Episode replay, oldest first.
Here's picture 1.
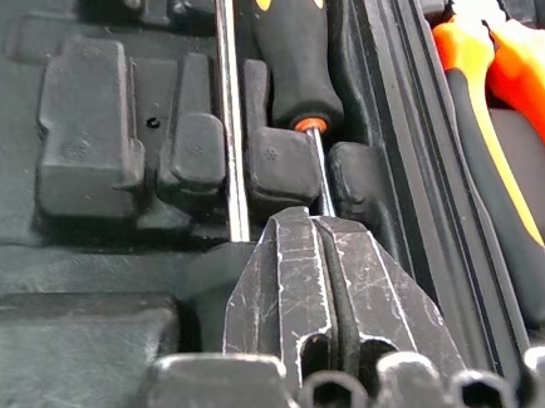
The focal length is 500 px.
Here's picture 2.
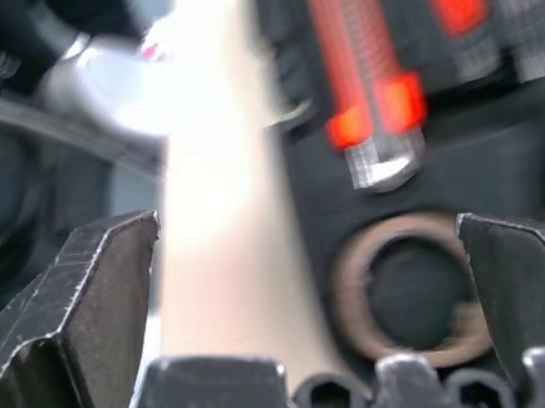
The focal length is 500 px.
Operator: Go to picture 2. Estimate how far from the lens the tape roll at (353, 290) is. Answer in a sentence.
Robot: In camera coordinates, the tape roll at (353, 290) has a depth of 15.8 centimetres.
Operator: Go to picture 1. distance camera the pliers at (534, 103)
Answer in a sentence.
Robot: The z-distance from the camera to the pliers at (534, 103) is 16.0 centimetres.
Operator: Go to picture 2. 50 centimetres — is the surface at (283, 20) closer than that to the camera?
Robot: yep
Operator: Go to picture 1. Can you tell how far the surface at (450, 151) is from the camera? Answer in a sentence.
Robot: From where the picture was taken, the surface at (450, 151) is about 13.2 centimetres away.
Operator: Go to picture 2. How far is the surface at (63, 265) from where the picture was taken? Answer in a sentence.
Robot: The image puts the surface at (63, 265) at a depth of 6.9 centimetres.
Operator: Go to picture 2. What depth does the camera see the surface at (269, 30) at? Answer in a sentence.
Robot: From the lens, the surface at (269, 30) is about 21.5 centimetres away.
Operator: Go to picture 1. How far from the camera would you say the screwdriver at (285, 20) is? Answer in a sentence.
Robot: The camera is separated from the screwdriver at (285, 20) by 14.6 centimetres.
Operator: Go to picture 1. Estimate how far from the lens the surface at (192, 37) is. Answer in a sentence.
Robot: The distance between the camera and the surface at (192, 37) comes out to 15.6 centimetres.
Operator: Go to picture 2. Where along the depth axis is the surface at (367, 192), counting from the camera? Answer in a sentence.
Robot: The range from the camera to the surface at (367, 192) is 16.8 centimetres.
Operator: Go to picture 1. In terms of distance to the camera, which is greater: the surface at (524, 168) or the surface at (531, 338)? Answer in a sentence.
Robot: Of the surface at (524, 168) and the surface at (531, 338), the one with the larger depth is the surface at (524, 168).
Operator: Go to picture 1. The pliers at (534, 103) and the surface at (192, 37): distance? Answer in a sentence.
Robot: A string stretched from the pliers at (534, 103) to the surface at (192, 37) would measure 11.1 centimetres.
